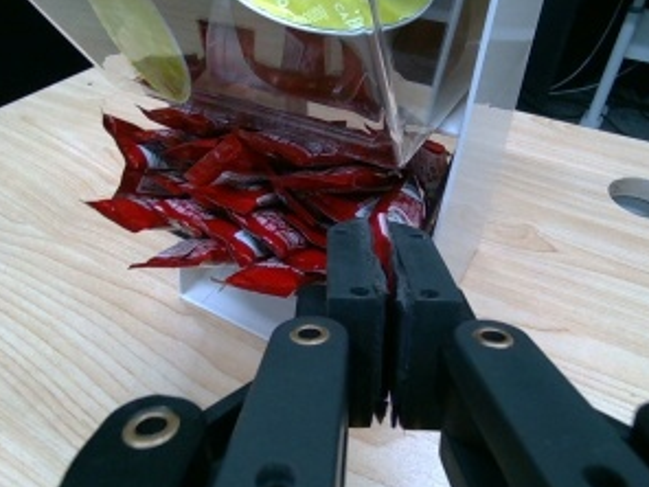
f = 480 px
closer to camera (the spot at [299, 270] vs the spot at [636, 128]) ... spot at [299, 270]
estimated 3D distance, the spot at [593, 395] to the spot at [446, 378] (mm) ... 190
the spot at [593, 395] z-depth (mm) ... 224
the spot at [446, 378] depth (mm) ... 77
